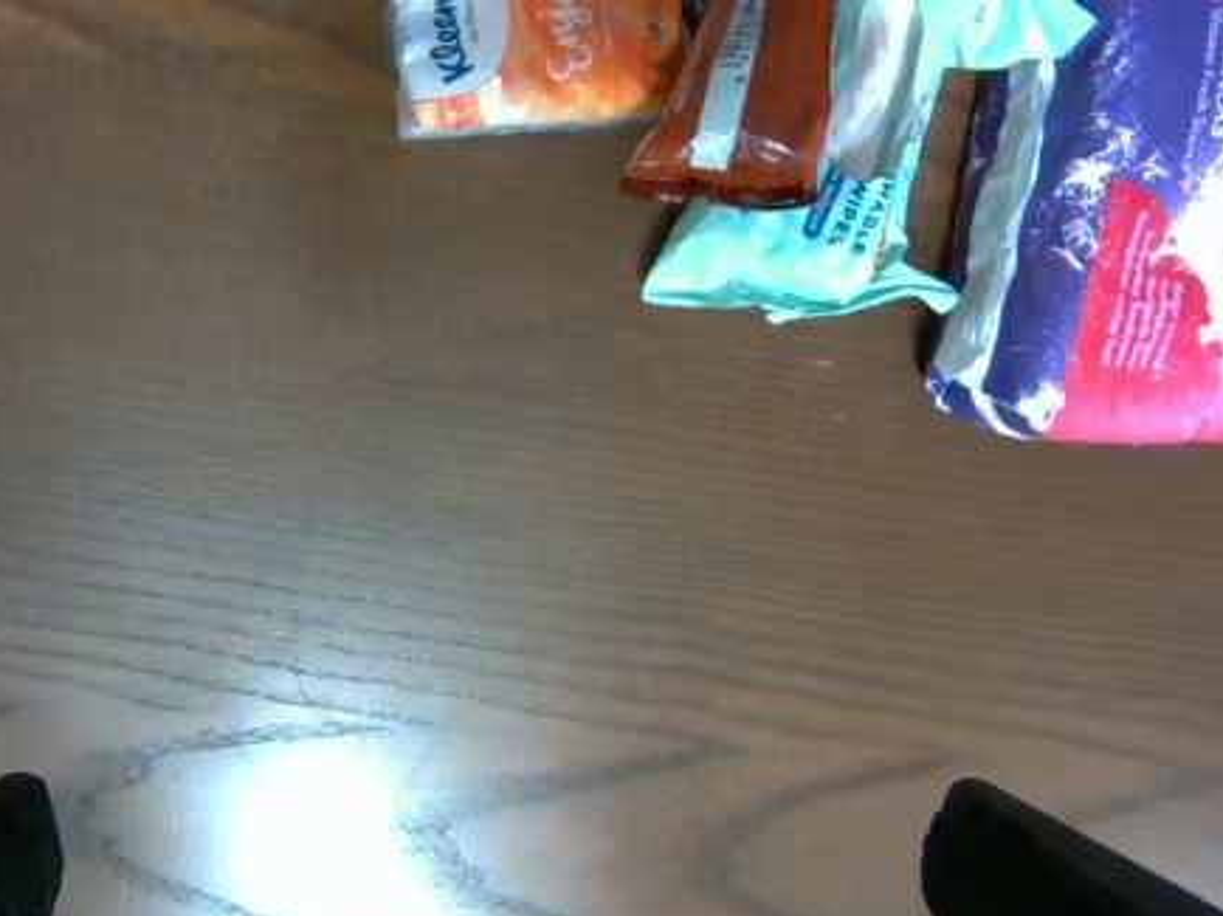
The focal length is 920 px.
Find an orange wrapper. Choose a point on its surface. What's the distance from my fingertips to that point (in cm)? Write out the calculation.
Where the fingertips would meet: at (477, 833), depth ≈ 9.5 cm
Orange wrapper: at (514, 66), depth ≈ 22.1 cm
Forward = object depth - fingertip depth = 22.1 - 9.5 = 12.6 cm
Right of the fingertips ≈ 0.8 cm
Down from the fingertips ≈ -14.1 cm
Straight-line distance = sqrt(forward^2 + right^2 + down^2) = sqrt(12.6^2 + 0.8^2 + (-14.1)^2) = 18.9 cm
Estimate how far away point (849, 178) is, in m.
0.233
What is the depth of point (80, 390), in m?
0.253
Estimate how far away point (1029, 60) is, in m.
0.237
